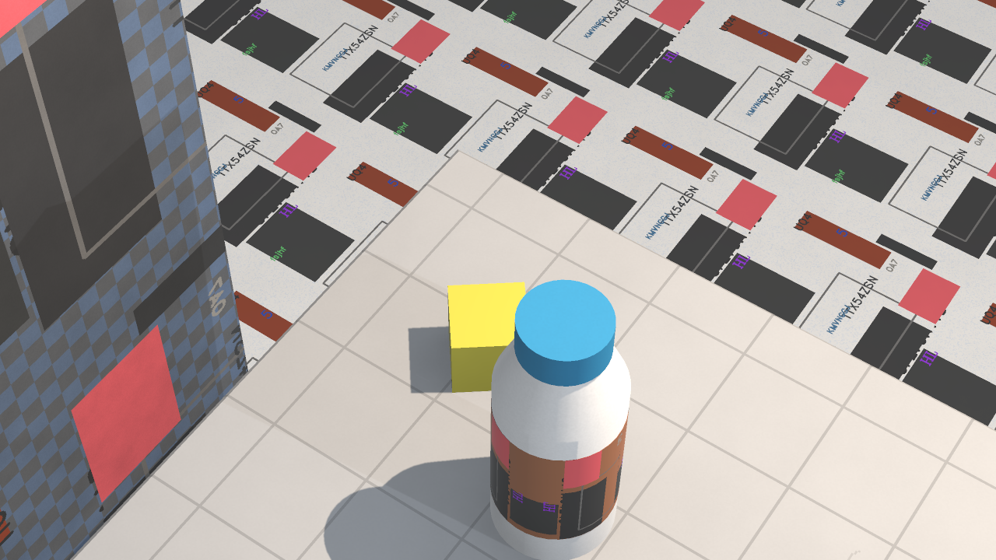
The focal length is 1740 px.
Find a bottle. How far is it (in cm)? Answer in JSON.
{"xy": [558, 423], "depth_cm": 52.5}
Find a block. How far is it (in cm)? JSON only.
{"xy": [480, 330], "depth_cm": 61.2}
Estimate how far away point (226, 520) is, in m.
0.60
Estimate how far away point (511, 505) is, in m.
0.57
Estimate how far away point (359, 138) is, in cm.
194.9
